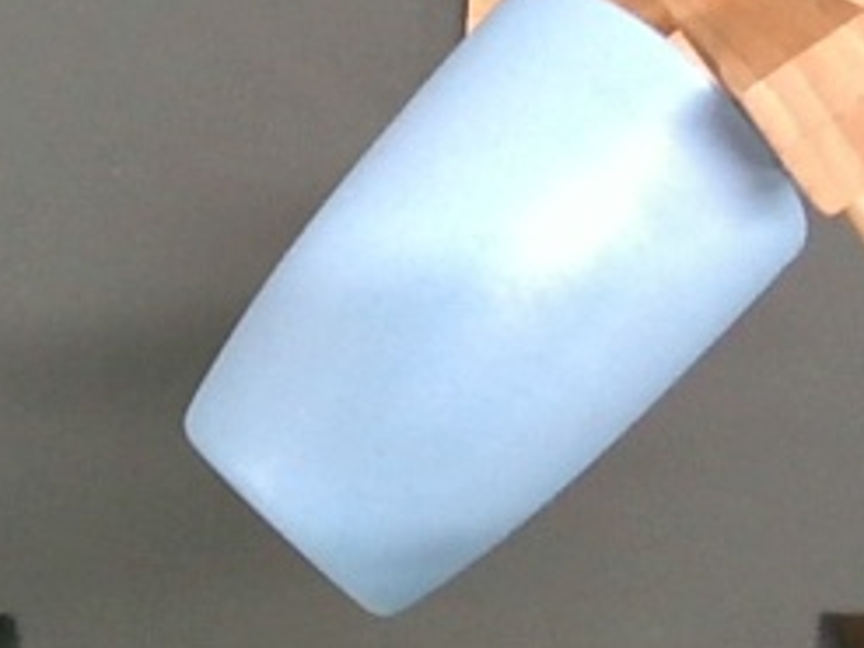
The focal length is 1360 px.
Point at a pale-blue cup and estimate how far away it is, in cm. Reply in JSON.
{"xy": [568, 211], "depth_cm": 23.5}
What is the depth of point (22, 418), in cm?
59.8
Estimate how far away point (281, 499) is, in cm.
23.2
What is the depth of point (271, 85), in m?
0.561
